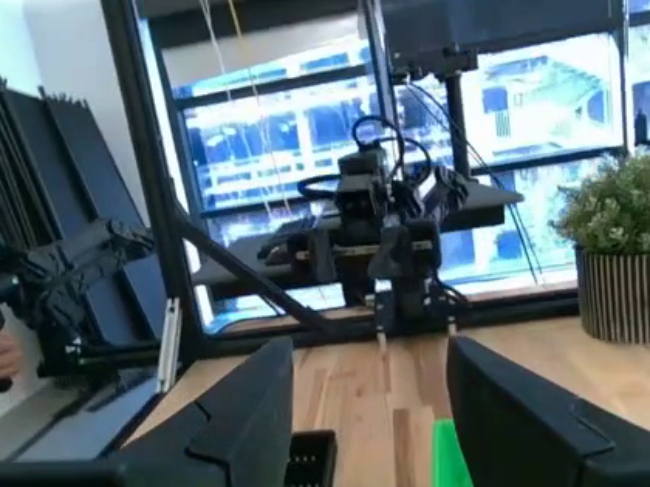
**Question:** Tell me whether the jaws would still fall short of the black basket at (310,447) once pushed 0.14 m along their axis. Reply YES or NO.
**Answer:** YES.

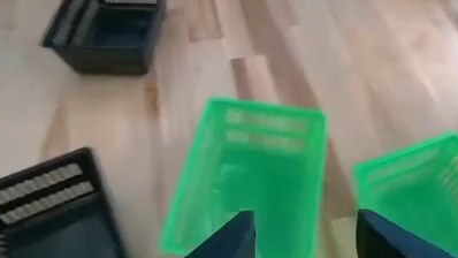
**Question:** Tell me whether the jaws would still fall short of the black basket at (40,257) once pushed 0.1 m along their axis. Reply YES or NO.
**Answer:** YES.

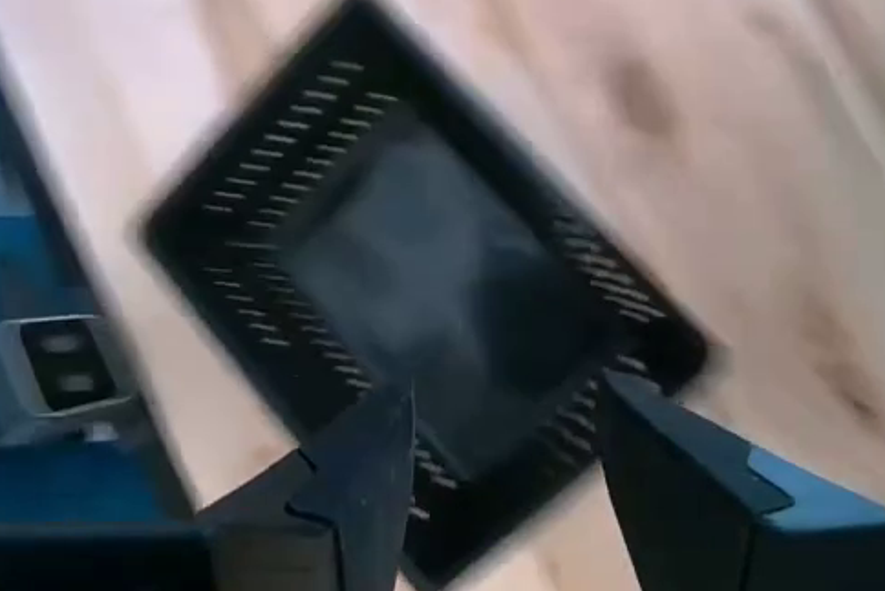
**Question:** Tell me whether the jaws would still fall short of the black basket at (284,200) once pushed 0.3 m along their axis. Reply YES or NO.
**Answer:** NO.

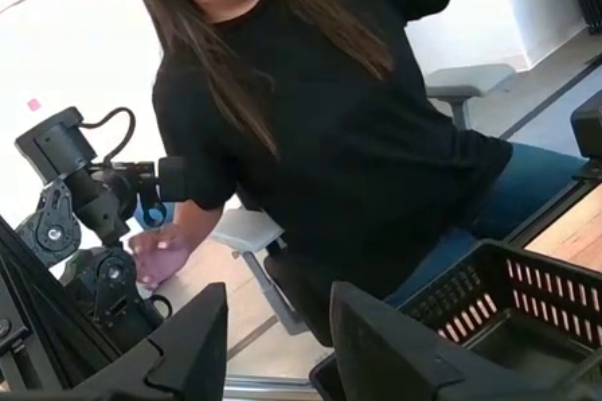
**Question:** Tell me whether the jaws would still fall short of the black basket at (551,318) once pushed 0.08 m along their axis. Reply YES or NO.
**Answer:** YES.

